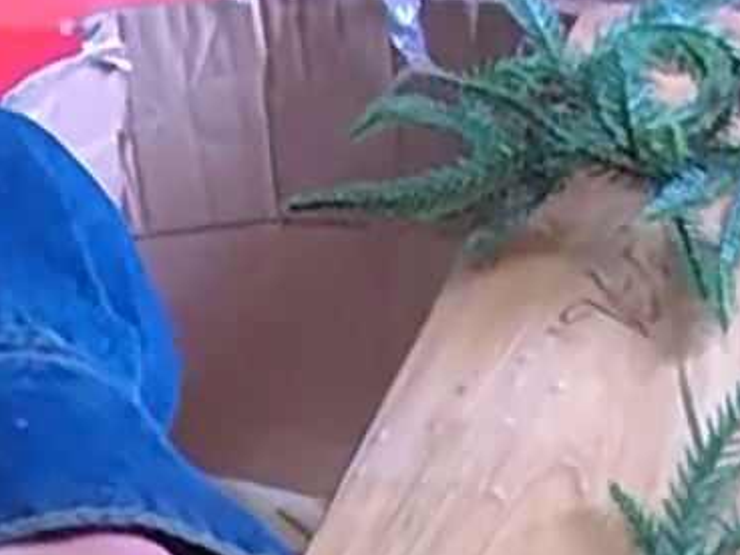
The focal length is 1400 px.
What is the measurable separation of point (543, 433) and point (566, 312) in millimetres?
50

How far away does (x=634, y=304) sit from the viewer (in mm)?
379

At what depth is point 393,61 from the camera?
1139 millimetres

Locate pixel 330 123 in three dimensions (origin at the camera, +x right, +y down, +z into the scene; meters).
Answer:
(-0.033, -0.131, 1.199)

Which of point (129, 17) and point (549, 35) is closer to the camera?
point (549, 35)

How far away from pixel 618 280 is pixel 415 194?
2.43 inches

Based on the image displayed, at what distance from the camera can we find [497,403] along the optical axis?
0.351 metres

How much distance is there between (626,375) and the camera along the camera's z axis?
0.353 m

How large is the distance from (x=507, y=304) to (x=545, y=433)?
0.184 ft

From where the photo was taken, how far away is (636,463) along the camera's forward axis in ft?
1.072

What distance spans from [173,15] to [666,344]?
0.850 m

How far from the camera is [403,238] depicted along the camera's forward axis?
109.9cm

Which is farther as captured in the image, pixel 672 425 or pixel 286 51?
pixel 286 51

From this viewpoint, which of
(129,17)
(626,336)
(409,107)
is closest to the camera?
(626,336)

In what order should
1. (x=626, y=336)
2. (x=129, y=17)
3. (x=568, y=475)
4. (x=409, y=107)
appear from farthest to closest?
(x=129, y=17) > (x=409, y=107) > (x=626, y=336) > (x=568, y=475)

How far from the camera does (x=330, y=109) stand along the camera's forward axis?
1192 millimetres

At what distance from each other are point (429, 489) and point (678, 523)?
7.9 centimetres

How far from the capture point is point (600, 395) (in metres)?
0.348

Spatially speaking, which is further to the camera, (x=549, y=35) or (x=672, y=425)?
(x=549, y=35)

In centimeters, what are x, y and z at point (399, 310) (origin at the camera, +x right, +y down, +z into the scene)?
(2.4, 2.7, 112.3)

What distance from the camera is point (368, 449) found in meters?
0.342

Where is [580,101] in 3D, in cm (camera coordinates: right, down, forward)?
(5.9, -4.9, 38.7)
